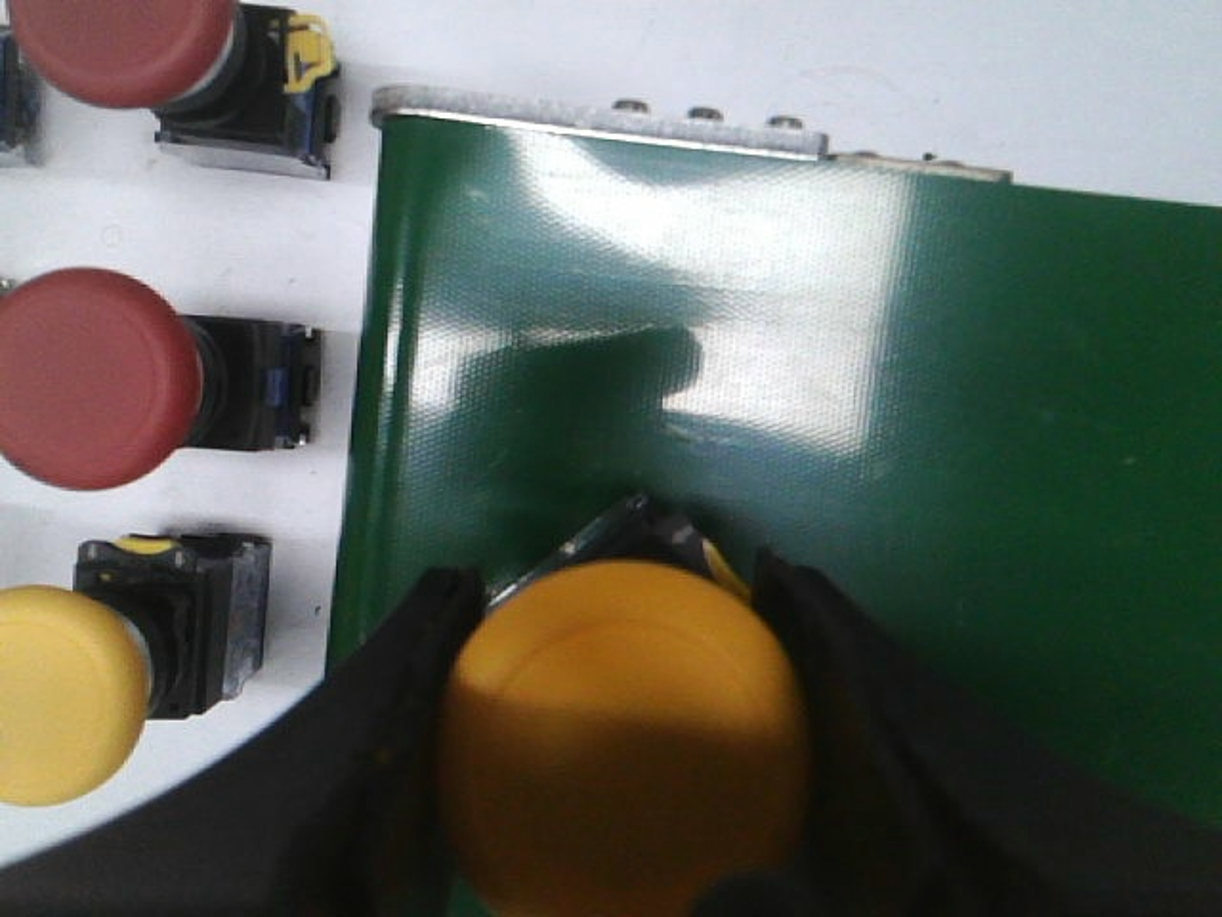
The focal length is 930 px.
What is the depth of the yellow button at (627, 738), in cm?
9.7
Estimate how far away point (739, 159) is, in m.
0.162
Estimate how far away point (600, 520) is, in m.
0.159
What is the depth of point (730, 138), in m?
0.162
